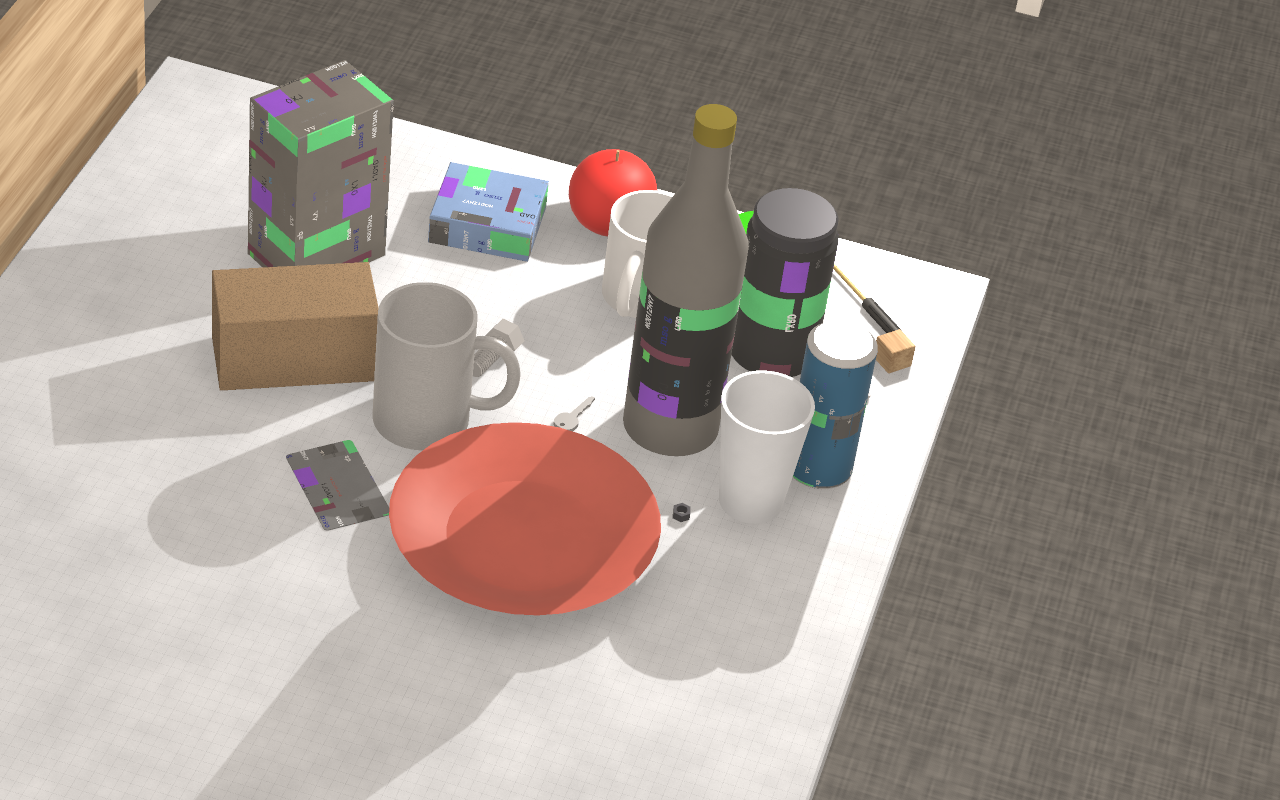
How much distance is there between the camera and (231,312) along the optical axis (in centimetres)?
224.9

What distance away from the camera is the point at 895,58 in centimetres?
377.7

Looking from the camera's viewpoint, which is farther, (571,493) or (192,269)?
(192,269)

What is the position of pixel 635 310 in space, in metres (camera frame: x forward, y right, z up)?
(2.395, -0.004, 0.073)

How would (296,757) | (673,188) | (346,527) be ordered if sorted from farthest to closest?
(673,188) → (346,527) → (296,757)

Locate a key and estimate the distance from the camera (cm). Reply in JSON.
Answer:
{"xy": [572, 417], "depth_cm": 229.9}

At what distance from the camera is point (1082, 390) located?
10.939ft

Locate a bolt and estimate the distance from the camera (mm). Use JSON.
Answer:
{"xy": [503, 334], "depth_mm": 2333}

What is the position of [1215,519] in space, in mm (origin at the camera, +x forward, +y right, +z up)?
(3199, 626, -130)

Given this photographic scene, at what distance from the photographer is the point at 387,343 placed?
7.228 feet

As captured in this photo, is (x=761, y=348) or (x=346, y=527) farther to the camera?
(x=761, y=348)

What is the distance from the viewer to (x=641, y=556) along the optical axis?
2.170 m

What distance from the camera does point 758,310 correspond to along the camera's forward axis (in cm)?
231.4

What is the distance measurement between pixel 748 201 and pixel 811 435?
4.331ft

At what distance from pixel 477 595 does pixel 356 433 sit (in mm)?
205

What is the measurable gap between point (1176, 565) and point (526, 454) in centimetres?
111.6

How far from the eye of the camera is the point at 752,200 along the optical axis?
353.0 cm

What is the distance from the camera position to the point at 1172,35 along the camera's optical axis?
3879 millimetres

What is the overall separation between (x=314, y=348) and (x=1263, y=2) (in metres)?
2.067
